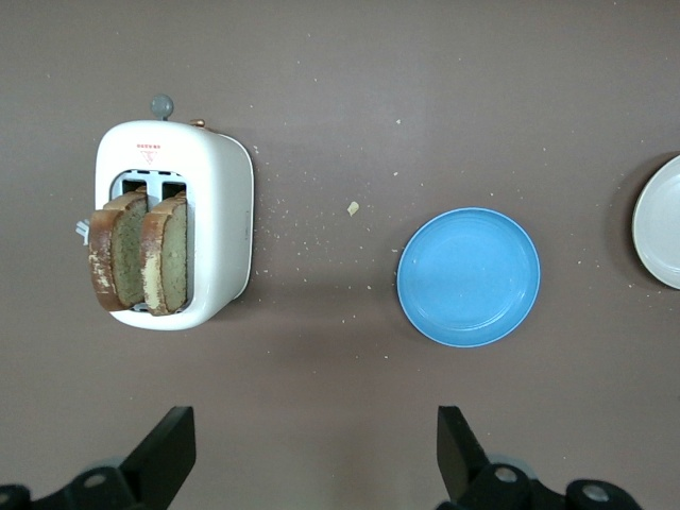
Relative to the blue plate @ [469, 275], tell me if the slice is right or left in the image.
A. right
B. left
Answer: B
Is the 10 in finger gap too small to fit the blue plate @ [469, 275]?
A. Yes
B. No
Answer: B
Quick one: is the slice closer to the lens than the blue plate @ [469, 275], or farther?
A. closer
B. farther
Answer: A
